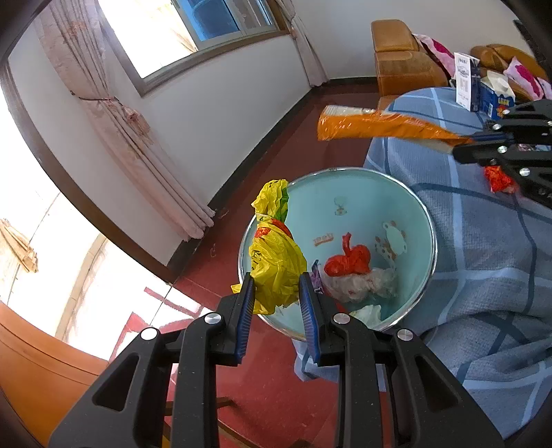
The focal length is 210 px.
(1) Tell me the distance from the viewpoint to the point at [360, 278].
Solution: 337 mm.
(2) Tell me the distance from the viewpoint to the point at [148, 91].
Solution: 748 mm.
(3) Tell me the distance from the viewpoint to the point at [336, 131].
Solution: 165 mm.
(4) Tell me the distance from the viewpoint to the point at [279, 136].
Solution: 1745 mm.
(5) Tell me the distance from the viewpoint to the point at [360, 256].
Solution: 353 mm.
